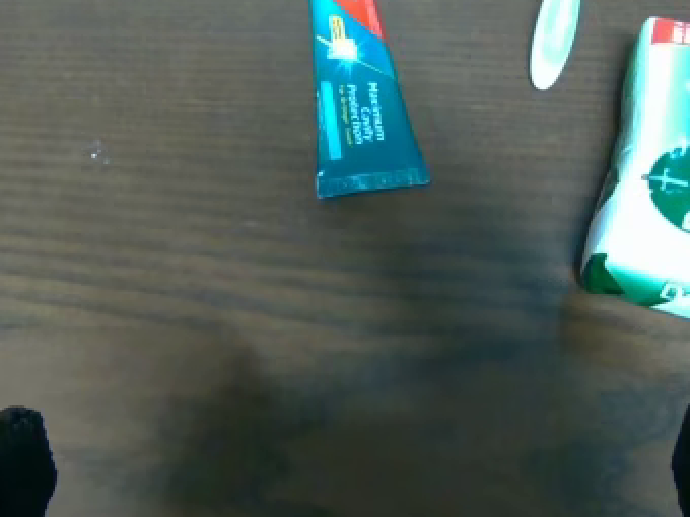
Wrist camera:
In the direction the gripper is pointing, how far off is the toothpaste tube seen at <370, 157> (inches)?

4.6

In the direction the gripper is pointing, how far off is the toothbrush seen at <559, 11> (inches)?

6.5

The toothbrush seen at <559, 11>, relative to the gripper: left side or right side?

right

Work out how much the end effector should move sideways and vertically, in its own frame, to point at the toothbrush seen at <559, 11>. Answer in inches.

right 2.9 / up 1.3

